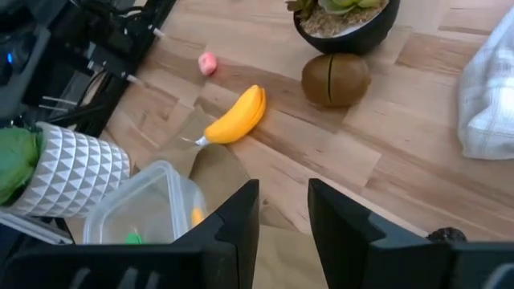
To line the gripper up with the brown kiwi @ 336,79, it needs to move 5.7 cm to the right.
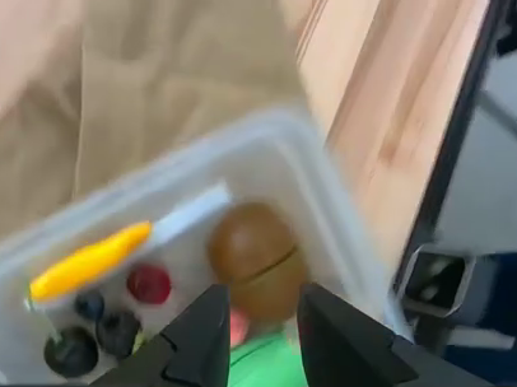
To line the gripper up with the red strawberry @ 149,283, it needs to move 5.6 cm to the left.
